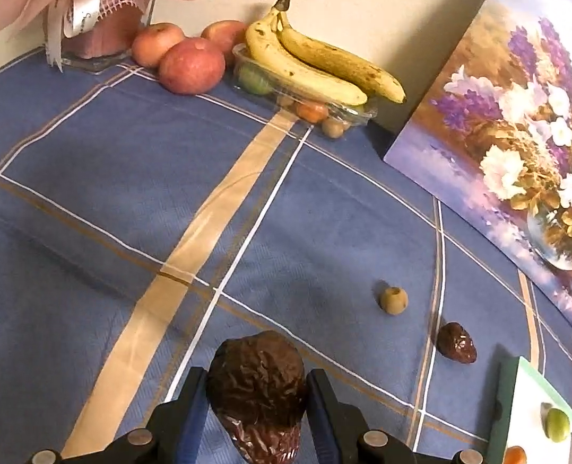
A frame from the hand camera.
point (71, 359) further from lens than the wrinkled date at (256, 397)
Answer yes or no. Yes.
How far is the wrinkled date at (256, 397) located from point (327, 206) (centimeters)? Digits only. 24.1
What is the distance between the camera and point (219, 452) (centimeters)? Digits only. 16.1
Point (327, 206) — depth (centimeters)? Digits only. 31.7
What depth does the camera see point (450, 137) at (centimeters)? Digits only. 37.6
